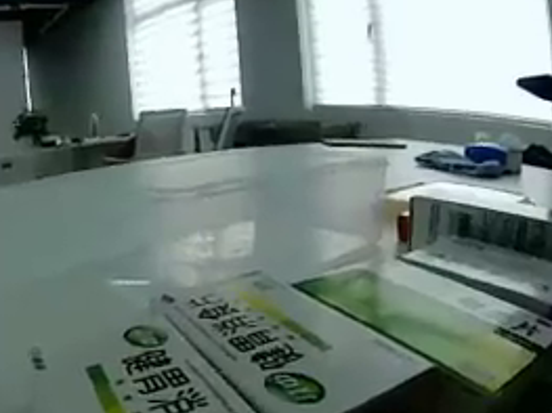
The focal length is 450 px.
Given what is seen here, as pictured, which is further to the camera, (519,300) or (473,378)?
(519,300)

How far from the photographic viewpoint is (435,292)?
20.5 centimetres

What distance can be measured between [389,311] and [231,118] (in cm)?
303.9

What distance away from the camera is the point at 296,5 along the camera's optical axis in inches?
120.12

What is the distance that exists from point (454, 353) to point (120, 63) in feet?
16.728

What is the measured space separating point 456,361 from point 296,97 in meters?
3.208

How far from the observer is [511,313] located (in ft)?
0.592

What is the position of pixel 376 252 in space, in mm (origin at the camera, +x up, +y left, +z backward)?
(-36, -84, -361)

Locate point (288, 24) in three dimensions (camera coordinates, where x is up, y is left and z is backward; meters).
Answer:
(1.366, -0.141, -3.144)

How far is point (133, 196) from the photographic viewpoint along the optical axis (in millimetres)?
656

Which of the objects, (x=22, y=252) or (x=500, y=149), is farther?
(x=500, y=149)

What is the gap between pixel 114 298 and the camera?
0.272 m

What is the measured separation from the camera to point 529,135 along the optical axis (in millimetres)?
2147

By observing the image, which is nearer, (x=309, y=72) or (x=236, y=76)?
(x=309, y=72)

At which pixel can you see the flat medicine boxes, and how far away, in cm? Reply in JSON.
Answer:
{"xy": [313, 359], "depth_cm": 14.5}

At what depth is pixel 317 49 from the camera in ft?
10.093

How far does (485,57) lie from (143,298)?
2.560 m

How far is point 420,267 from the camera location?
9.52 inches
